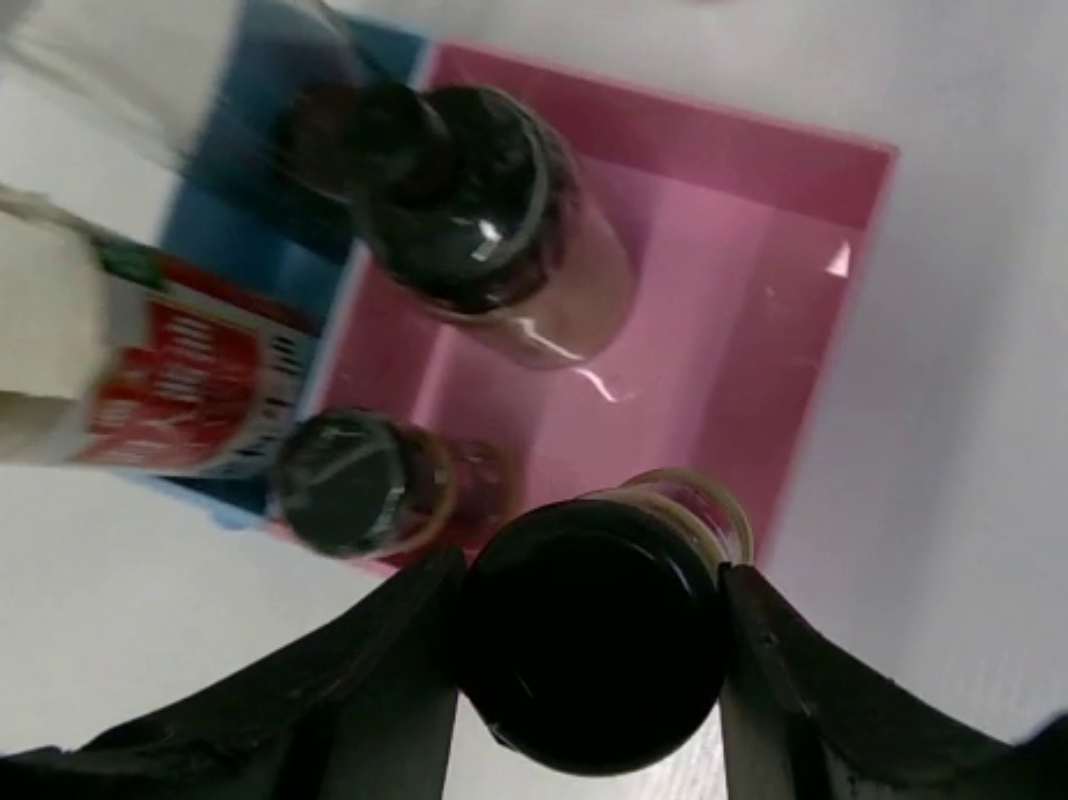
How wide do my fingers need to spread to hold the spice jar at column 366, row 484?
36 mm
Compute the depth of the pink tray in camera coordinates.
333 mm
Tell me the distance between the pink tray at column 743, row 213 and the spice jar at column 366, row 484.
175 mm
